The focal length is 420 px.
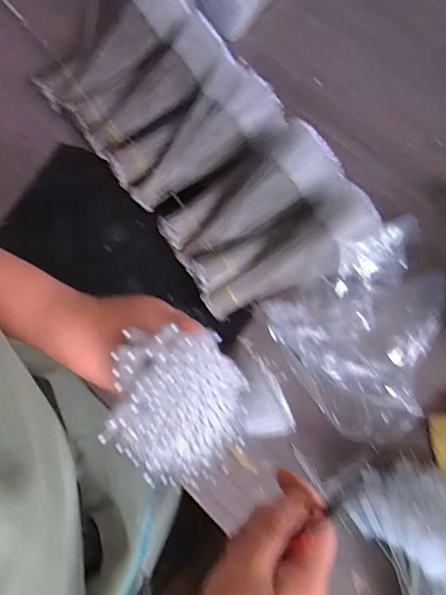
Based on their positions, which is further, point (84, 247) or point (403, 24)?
point (403, 24)

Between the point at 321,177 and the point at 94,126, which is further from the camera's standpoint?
the point at 94,126

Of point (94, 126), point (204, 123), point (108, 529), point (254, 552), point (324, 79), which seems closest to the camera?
point (254, 552)

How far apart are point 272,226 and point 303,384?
0.211m

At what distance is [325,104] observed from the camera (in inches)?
28.27

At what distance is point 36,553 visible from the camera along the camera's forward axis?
0.498ft

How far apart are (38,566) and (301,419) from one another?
0.443m

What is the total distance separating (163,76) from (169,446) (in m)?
0.551

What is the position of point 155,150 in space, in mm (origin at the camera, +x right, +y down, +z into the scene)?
(-98, -215, 609)

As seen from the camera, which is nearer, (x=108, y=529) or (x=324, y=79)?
(x=108, y=529)

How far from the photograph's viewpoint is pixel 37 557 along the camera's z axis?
0.153 m

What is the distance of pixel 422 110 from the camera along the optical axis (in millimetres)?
726

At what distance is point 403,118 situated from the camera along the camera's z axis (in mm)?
726

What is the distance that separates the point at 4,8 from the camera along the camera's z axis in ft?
2.527

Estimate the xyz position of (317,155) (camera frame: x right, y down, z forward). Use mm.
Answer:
(117, -176, 518)

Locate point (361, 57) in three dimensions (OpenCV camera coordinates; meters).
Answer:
(0.249, -0.432, 0.751)

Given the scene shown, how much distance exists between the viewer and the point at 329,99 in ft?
2.366

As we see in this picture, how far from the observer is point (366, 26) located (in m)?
0.775

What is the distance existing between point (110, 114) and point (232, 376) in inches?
20.90

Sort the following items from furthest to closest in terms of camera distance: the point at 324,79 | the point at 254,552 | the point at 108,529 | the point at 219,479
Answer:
the point at 324,79
the point at 219,479
the point at 108,529
the point at 254,552

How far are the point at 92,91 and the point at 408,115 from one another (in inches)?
20.84

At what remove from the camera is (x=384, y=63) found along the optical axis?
2.461ft

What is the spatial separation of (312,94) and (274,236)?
32.8 centimetres
